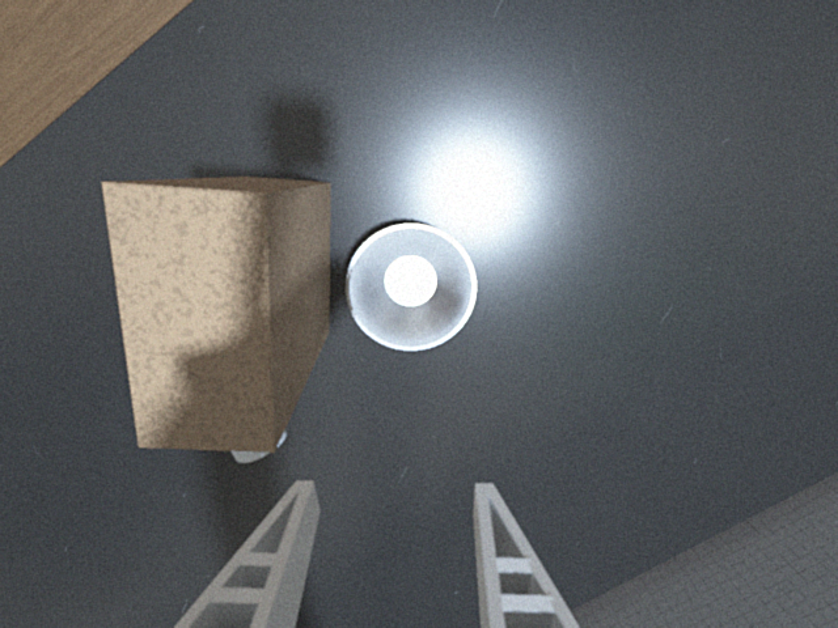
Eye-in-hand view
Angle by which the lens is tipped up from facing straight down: 18°
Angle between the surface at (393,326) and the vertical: 45°
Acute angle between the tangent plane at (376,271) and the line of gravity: 50°
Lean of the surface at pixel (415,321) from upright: 49°
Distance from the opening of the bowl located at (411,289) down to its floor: 3 cm
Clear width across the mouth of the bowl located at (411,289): 9 cm
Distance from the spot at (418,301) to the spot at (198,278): 21 cm
